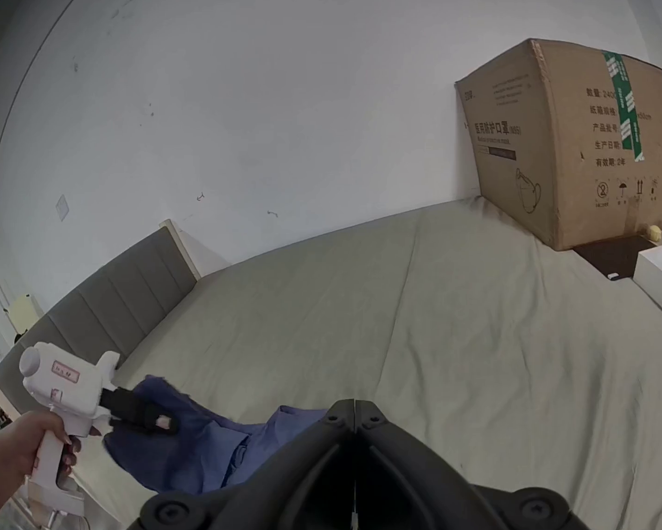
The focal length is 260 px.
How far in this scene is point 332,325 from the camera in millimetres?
539

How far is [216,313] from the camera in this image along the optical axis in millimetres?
841

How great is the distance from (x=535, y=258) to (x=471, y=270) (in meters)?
0.166

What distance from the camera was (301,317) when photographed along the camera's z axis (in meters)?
0.612

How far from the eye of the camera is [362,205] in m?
1.125

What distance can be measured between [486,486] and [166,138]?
1615 millimetres

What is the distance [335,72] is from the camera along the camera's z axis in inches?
35.01

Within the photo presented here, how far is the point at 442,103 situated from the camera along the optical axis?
0.880m

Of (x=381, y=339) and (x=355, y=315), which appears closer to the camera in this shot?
(x=381, y=339)

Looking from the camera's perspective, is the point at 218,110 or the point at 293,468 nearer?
the point at 293,468

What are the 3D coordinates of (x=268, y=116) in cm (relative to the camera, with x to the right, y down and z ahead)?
(-27.2, -63.6, 100.7)

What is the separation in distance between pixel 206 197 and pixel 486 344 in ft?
4.283

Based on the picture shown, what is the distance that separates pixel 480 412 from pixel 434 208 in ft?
2.918

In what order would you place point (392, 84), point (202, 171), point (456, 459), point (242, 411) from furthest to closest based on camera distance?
1. point (202, 171)
2. point (392, 84)
3. point (242, 411)
4. point (456, 459)

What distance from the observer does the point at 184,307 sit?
1042 mm

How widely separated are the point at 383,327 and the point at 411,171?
79.0cm

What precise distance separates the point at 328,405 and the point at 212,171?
1.174 meters

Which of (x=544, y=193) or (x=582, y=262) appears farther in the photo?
(x=544, y=193)

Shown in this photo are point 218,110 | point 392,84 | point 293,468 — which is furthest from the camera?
point 218,110

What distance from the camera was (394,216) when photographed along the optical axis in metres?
1.058

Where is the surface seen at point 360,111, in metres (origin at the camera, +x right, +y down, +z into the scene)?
(0.107, -0.620, 0.952)

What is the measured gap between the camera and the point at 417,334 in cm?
42.5

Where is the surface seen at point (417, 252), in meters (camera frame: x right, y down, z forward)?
(0.236, -0.038, 0.699)
